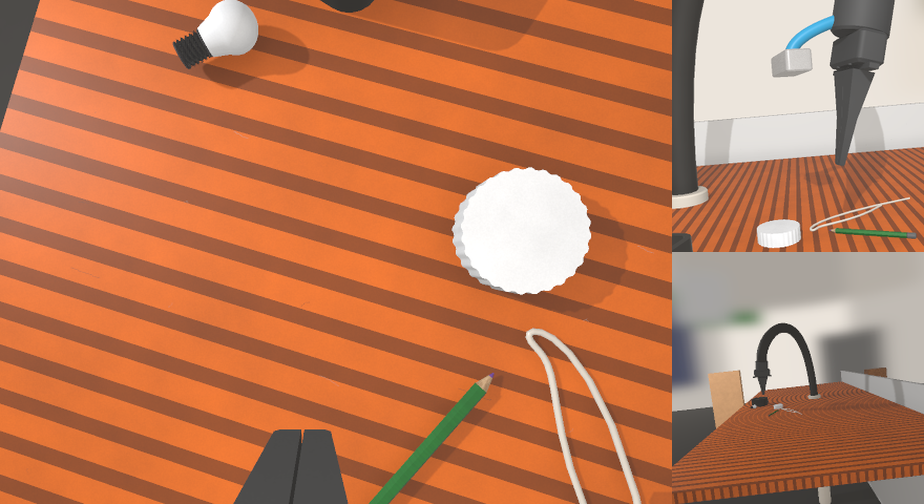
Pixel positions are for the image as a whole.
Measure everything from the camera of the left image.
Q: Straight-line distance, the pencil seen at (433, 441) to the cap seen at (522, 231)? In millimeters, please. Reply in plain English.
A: Between the pencil seen at (433, 441) and the cap seen at (522, 231), the distance is 106 mm.
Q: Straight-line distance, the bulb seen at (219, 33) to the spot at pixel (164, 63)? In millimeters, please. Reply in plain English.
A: Between the bulb seen at (219, 33) and the spot at pixel (164, 63), the distance is 41 mm.
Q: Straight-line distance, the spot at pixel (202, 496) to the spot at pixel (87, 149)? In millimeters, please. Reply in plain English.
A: Between the spot at pixel (202, 496) and the spot at pixel (87, 149), the distance is 187 mm.
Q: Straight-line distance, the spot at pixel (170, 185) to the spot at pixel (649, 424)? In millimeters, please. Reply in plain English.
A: Between the spot at pixel (170, 185) and the spot at pixel (649, 424), the distance is 262 mm.
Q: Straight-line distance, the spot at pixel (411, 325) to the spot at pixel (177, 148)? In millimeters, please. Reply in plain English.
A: Between the spot at pixel (411, 325) and the spot at pixel (177, 148), the distance is 150 mm.
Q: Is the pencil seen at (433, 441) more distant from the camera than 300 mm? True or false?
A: False.
